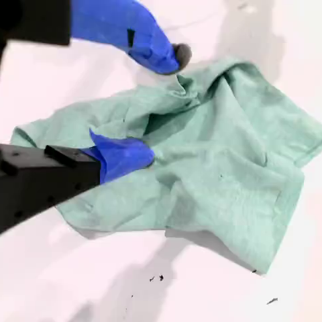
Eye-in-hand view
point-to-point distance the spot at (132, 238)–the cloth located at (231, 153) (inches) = 4.0
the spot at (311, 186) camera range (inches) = 7.8
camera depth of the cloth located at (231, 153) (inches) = 7.9
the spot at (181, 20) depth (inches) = 12.1
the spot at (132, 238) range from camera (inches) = 8.7
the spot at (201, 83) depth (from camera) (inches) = 8.8
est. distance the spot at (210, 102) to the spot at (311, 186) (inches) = 4.0
